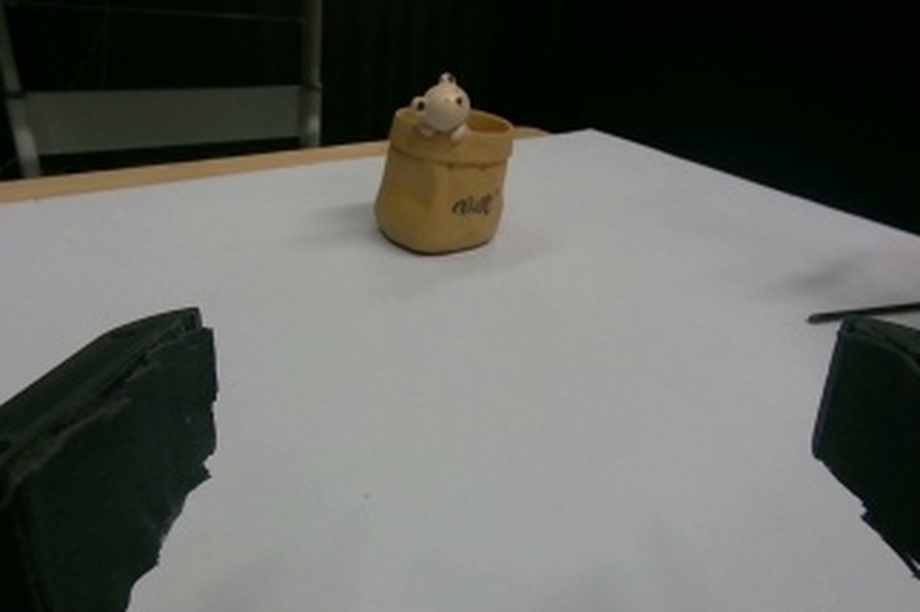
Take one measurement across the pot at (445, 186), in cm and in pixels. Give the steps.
Actual size ~ 7.7 cm
Opposite edges: (380, 180), (502, 180)
Size in pixels = 502 - 380 = 122 px
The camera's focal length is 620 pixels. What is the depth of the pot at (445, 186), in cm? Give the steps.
Depth = focal length * actual size / size in pixels = 620 * 7.7 / 122 = 39.1 cm
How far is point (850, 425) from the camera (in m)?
0.085
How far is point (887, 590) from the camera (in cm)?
20.7
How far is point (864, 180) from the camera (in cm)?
76.8
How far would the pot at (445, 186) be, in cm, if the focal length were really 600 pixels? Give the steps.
Depth = focal length * actual size / size in pixels = 600 * 7.7 / 122 = 37.9 cm
